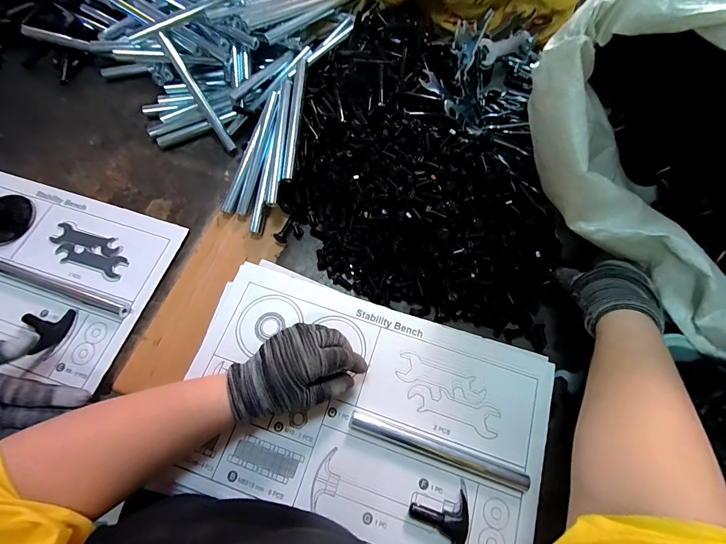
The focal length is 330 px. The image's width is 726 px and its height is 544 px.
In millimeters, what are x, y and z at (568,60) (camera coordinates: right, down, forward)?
(179, -185, 291)

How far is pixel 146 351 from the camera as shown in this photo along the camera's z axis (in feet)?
1.264

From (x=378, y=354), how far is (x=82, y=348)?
338 mm

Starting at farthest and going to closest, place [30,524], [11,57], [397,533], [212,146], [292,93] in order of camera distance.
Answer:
[11,57] → [212,146] → [292,93] → [397,533] → [30,524]

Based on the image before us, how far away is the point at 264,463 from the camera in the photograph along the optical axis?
324 millimetres

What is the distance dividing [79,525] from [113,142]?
48.4cm

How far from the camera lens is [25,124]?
511mm

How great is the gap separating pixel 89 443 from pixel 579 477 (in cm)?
37.8

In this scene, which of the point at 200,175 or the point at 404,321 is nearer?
the point at 404,321

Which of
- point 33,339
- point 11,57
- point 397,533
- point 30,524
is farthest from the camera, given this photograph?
point 11,57

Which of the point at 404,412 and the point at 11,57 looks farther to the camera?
the point at 11,57

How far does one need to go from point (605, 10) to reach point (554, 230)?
235 millimetres

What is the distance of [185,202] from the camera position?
1.516 ft

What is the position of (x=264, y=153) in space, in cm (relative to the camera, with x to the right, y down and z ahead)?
(-13.3, -16.1, 45.3)

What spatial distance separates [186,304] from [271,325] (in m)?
0.117

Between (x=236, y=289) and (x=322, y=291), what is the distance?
0.336ft

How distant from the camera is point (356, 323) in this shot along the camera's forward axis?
377 mm

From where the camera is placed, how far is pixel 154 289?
41.4 centimetres

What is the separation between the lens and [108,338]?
38.9 cm

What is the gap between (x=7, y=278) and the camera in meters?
0.420

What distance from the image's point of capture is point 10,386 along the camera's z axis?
318mm

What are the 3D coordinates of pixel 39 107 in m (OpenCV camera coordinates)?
(-0.513, -0.262, 0.530)

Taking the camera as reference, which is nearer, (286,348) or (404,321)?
(286,348)
